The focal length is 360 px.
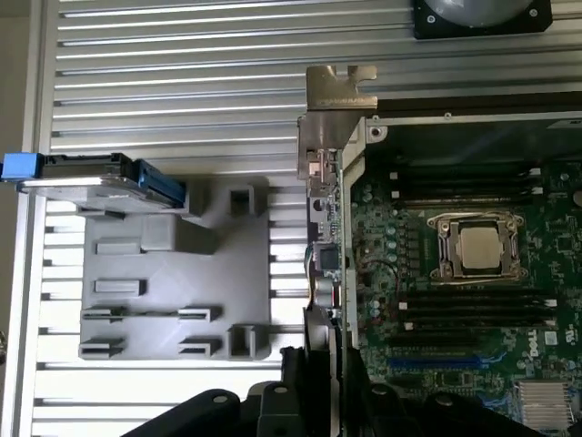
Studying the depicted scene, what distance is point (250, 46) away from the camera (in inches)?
17.64

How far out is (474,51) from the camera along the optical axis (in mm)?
431

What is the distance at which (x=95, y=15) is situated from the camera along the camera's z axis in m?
0.470

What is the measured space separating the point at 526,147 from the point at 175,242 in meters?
0.323

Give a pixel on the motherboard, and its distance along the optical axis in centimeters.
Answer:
(436, 301), 37.5 centimeters

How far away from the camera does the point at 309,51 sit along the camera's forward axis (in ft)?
1.454

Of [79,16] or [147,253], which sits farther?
[79,16]

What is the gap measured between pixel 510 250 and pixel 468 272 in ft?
0.164

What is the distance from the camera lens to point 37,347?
0.419 metres

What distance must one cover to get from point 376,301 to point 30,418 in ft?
1.369

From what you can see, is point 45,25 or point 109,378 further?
point 45,25

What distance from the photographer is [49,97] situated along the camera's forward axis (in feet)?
1.492

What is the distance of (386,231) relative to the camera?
385mm

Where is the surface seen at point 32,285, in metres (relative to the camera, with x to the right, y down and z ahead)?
(-0.312, 0.076, 0.428)

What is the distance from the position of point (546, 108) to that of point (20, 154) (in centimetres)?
38.6

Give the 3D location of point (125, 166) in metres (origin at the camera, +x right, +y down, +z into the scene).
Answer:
(-0.129, -0.044, 0.278)

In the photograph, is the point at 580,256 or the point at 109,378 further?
the point at 109,378

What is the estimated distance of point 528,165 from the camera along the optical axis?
376 mm

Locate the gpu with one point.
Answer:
[326, 228]
